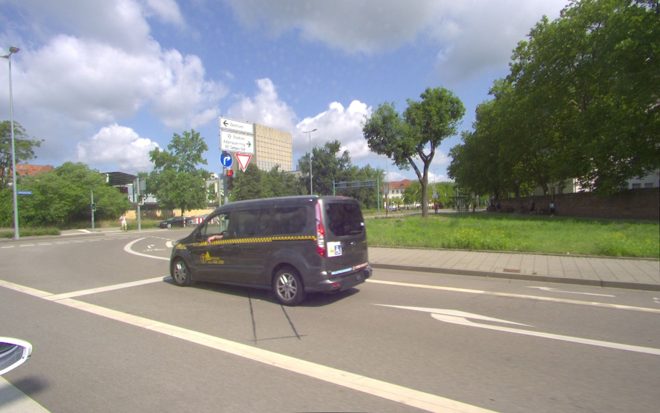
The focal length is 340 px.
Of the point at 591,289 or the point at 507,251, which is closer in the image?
the point at 591,289

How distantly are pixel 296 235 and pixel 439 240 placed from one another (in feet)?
27.8

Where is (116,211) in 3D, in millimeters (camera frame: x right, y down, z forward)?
(-32481, -233, 51276)

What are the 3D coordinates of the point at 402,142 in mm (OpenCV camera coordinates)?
(5588, -5265, 26304)

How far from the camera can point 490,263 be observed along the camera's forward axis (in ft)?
29.4

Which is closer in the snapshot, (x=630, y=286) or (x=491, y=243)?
(x=630, y=286)

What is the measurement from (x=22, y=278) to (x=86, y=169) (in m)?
40.6

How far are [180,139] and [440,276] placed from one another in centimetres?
5916

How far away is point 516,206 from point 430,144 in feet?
98.7

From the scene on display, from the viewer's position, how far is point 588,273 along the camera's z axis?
7587 millimetres

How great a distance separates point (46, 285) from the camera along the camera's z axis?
24.8ft

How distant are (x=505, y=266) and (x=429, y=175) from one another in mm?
20979

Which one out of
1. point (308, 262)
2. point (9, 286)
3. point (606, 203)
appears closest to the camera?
point (308, 262)

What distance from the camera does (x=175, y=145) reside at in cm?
5872

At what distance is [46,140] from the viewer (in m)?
58.6

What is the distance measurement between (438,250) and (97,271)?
10.4 meters

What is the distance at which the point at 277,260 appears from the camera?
5714 mm

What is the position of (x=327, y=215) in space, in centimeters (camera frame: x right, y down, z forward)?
(-5, 4, 557)

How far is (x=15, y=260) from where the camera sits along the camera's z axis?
38.5 feet

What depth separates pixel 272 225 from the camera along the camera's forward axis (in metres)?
6.01

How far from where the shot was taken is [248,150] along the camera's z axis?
578 inches

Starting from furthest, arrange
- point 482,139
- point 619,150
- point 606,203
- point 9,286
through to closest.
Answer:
point 482,139
point 606,203
point 619,150
point 9,286
